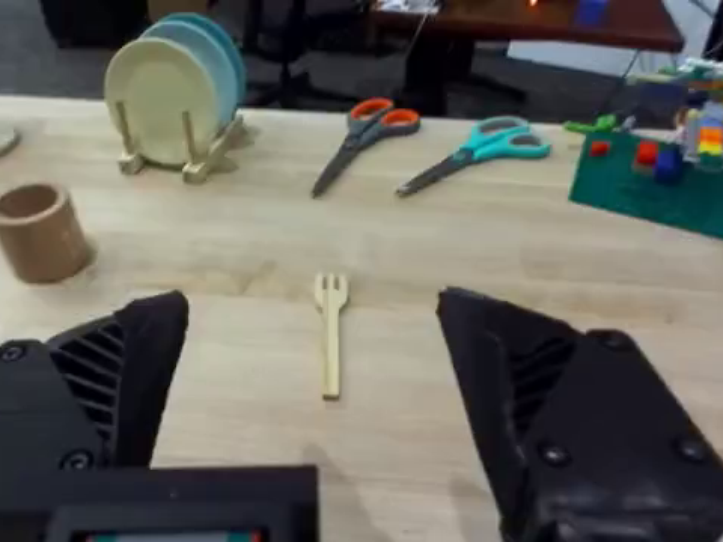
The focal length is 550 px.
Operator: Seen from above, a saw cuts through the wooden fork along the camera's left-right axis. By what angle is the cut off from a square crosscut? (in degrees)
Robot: 1°.
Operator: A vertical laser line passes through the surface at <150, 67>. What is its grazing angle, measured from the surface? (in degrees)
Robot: 12°.
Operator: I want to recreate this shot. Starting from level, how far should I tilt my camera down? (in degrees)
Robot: 42°.
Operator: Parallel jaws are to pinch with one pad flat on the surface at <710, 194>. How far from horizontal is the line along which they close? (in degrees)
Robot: 89°.
